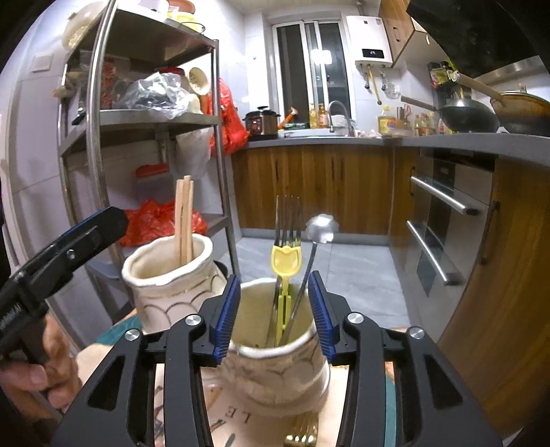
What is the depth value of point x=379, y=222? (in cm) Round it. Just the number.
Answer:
142
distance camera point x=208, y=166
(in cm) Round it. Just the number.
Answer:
132
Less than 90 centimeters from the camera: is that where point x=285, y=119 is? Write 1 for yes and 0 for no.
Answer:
0
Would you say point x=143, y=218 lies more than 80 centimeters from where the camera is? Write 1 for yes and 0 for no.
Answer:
0
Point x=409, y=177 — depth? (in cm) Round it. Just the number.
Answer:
93
